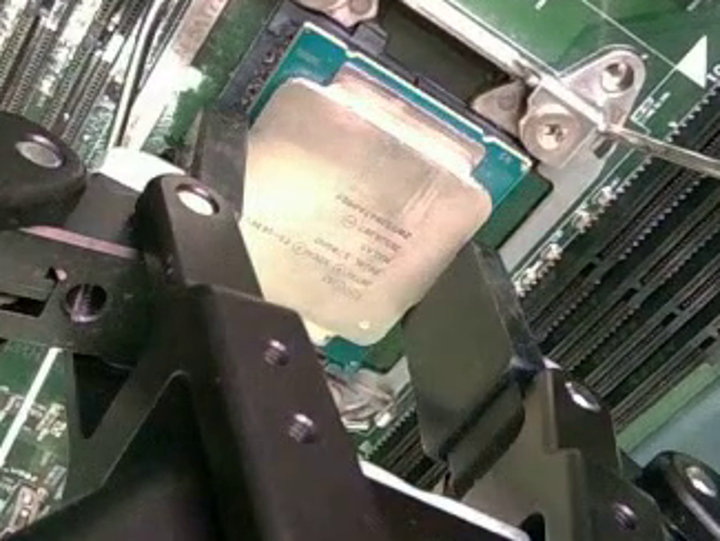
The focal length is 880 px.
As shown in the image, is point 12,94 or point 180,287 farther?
point 12,94

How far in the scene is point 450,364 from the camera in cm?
14.3

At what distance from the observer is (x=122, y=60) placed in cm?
14.4

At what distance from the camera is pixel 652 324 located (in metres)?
0.176

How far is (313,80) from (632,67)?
53mm

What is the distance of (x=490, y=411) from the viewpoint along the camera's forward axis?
13.0 cm

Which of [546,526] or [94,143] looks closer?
[546,526]

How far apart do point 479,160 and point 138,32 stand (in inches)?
2.41

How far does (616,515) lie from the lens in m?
0.096

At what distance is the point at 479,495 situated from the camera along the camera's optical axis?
119 millimetres

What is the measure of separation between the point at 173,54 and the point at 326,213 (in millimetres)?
37

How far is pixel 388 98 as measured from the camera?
0.147 meters

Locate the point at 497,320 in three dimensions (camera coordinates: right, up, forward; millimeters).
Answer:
(21, -8, 137)

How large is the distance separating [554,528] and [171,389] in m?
0.043

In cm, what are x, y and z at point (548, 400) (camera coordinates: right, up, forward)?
(2.5, -1.7, 12.0)

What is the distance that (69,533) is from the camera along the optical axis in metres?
0.064

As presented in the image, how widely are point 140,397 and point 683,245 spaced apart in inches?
4.40

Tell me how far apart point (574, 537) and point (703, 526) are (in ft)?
0.102

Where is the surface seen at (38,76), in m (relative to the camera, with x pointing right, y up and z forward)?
(-0.054, 0.033, 0.144)

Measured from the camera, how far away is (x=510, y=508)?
108mm

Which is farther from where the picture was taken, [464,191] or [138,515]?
[464,191]

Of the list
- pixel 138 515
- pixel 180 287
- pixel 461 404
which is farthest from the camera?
pixel 461 404

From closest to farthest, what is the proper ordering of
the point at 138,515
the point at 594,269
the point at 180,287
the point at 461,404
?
the point at 138,515, the point at 180,287, the point at 461,404, the point at 594,269
